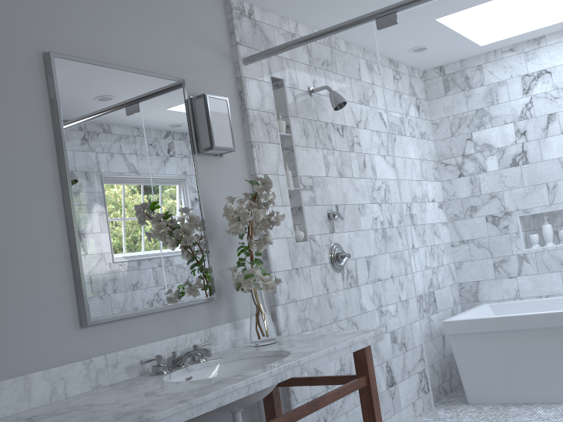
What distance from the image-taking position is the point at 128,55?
2820 millimetres

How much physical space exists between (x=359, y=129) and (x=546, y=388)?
314 centimetres

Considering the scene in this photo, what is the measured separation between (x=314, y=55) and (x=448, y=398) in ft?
12.6

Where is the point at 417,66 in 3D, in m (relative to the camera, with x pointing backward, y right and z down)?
(-7.91, 1.58, -1.68)

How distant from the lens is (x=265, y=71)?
7.37 m

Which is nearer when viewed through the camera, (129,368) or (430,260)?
(129,368)

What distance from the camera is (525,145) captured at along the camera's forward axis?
22.5 feet

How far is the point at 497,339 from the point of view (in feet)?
18.5

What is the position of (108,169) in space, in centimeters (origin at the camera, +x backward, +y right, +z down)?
(-260, -65, -16)

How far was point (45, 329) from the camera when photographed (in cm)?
229

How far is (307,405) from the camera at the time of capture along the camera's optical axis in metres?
2.41

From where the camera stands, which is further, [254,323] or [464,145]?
[464,145]

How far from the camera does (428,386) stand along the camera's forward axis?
6.05 metres

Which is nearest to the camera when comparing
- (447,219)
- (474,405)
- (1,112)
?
(1,112)

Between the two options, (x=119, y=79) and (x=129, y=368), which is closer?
(x=129, y=368)

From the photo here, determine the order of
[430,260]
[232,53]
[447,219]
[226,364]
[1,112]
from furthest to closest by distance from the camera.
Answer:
[447,219] → [430,260] → [232,53] → [226,364] → [1,112]

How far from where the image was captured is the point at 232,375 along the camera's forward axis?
7.29ft

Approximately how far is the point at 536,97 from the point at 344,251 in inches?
107

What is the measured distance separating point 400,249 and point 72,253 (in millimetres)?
4477

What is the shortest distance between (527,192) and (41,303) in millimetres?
5441

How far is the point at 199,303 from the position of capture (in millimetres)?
2872

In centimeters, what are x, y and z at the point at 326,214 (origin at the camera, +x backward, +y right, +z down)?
(-644, 42, 3)

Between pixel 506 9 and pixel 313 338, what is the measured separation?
584cm
